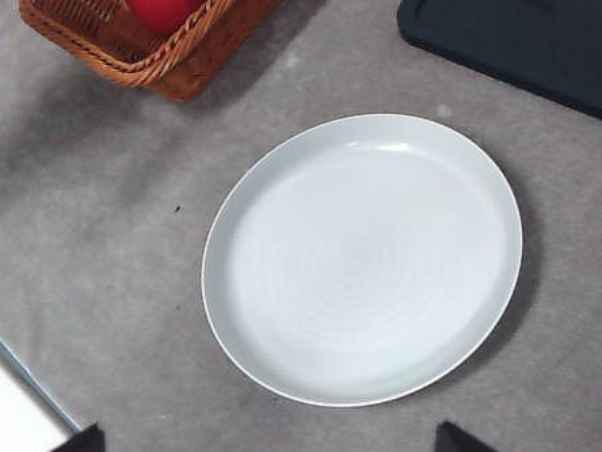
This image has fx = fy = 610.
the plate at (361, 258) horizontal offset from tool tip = Right by 5.4 cm.
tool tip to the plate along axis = 24.2 cm.
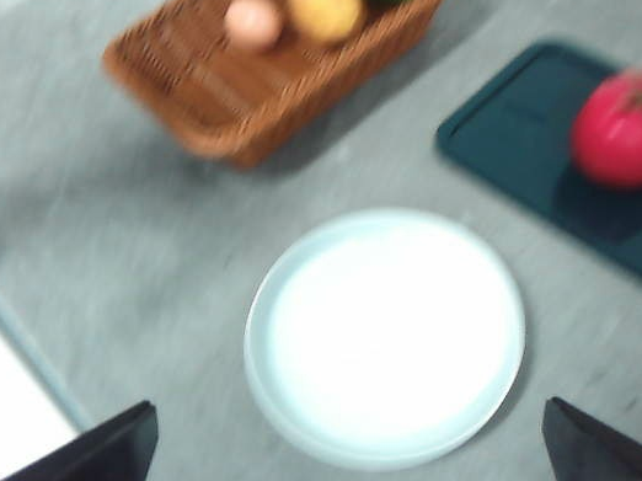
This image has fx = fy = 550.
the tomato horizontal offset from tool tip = Right by 18.3 cm.
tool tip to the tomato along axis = 26.8 cm.
